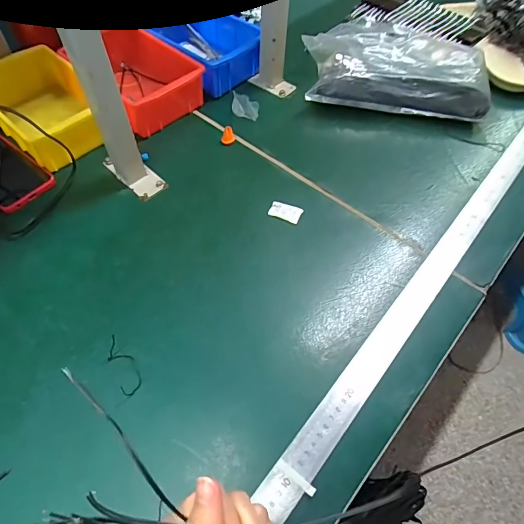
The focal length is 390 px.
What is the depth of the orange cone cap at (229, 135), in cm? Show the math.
Opposite edges: (228, 125), (228, 145)
Physical size: about 2.9 cm
Size in the image = 145 - 125 = 20 px
Distance = focal length * physical size / size in the image = 390 * 2.9 / 20 = 56.5 cm
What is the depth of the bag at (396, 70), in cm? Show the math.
Opposite edges: (305, 49), (487, 75)
Physical size: about 29.4 cm
Size in the image = sqrt((487 - 305)^2 + (75 - 49)^2) = 184 px
Distance = focal length * physical size / size in the image = 390 * 29.4 / 184 = 62.3 cm
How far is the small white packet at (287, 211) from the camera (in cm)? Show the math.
Opposite edges: (270, 207), (300, 218)
Physical size: about 4.1 cm
Size in the image = sqrt((300 - 270)^2 + (218 - 207)^2) = 32 px
Distance = focal length * physical size / size in the image = 390 * 4.1 / 32 = 50.0 cm
